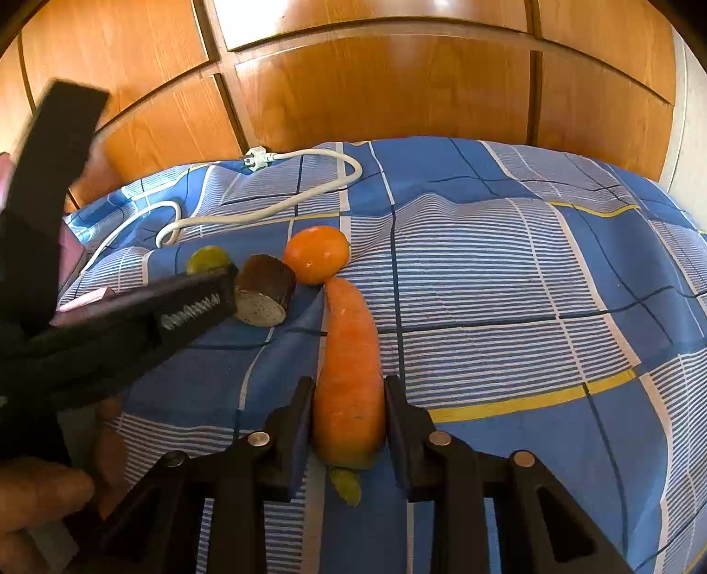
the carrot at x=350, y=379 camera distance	4.1 in
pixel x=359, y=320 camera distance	5.2 in
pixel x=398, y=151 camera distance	11.0 in
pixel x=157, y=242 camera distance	8.0 in
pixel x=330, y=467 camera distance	3.7 in
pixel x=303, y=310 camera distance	6.3 in
